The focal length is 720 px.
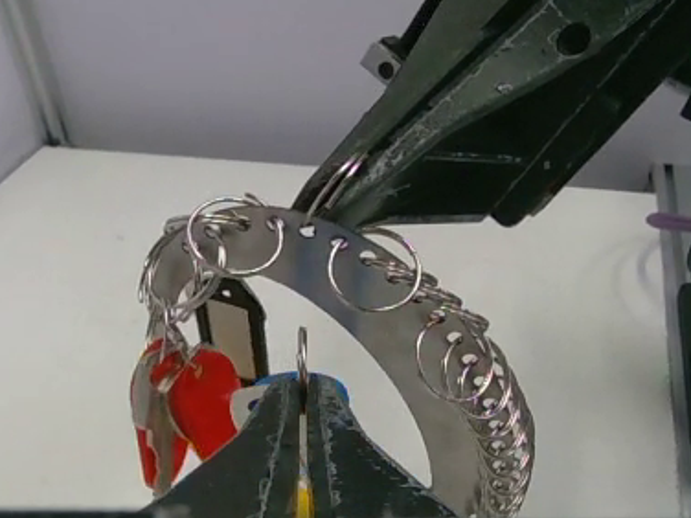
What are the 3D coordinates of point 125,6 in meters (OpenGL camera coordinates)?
(-0.245, 0.280, -0.804)

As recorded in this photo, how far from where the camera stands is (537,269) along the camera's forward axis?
0.628 meters

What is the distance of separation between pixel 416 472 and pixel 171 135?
578 millimetres

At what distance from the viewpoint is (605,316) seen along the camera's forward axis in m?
0.576

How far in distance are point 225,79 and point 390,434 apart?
488 mm

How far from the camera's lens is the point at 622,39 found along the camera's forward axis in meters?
0.197

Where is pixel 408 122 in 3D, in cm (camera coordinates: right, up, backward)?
(1.6, 3.4, -18.5)

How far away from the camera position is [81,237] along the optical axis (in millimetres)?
712

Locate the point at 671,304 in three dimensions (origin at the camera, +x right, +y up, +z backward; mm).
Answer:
(259, -37, -584)

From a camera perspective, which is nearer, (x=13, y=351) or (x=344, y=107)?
(x=13, y=351)

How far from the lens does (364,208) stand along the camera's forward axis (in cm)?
18.1

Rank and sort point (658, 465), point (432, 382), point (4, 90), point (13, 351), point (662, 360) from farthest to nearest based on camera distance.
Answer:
point (4, 90) > point (13, 351) > point (662, 360) > point (658, 465) > point (432, 382)

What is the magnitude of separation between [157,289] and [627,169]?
69.6 centimetres

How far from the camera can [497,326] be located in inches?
22.57

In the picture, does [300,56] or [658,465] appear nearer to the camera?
[658,465]

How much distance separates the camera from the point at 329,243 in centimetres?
17.5

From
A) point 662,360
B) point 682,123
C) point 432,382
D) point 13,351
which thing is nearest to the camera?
point 432,382

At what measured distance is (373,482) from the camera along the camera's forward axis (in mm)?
89

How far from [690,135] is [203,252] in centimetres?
69.3

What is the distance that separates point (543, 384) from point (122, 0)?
61.0cm

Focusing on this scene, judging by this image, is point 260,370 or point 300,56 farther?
point 300,56

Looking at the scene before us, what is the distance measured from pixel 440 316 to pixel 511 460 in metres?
0.040

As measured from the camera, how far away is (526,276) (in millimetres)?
622
